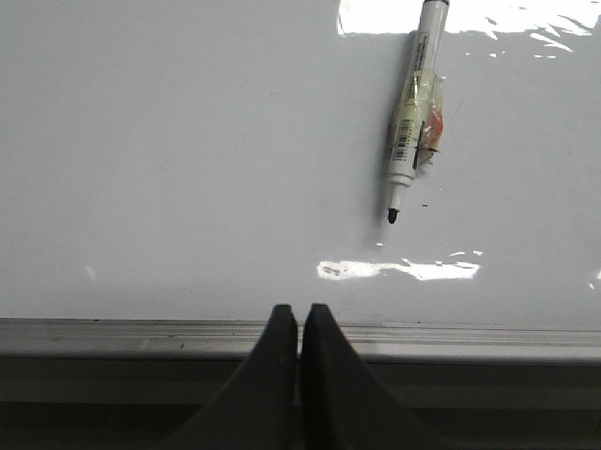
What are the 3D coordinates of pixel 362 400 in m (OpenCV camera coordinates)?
(0.010, 0.031, 0.074)

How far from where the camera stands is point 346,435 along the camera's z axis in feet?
0.210

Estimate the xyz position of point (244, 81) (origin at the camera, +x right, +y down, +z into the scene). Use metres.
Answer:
(-0.034, -0.075, 0.276)

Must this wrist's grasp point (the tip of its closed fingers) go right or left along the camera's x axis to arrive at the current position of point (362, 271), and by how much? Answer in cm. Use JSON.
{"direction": "right", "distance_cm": 3.6}

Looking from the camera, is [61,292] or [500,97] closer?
[61,292]

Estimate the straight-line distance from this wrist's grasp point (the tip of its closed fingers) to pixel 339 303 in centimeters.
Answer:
14.7

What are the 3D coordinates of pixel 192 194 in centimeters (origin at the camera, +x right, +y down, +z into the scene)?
(-6.2, -0.7, 26.4)

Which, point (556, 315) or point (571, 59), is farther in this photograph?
point (571, 59)

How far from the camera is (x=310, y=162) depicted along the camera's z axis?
27.0cm

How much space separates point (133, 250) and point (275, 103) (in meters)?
0.117

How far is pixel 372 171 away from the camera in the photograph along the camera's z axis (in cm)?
27.2

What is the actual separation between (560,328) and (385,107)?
0.531ft

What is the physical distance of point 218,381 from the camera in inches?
9.48

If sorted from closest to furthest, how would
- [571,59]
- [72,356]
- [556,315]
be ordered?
[72,356] < [556,315] < [571,59]

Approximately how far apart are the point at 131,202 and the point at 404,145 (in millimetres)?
154

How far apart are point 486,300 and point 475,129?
0.329ft

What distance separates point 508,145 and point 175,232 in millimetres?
201

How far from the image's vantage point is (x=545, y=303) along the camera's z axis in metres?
0.267

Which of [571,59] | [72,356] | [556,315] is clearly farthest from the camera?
[571,59]

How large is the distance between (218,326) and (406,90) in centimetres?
16.6

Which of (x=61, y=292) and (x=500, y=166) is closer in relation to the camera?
(x=61, y=292)

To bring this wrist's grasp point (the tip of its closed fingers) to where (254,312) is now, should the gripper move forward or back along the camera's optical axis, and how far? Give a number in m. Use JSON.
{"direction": "forward", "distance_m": 0.140}

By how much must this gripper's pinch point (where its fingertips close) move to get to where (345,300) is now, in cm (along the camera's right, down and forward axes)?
(2.5, 2.0, 14.4)

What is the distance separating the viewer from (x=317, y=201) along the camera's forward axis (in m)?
0.267

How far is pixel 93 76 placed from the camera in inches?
10.74

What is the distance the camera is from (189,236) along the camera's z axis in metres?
0.260

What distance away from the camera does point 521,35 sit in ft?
0.951
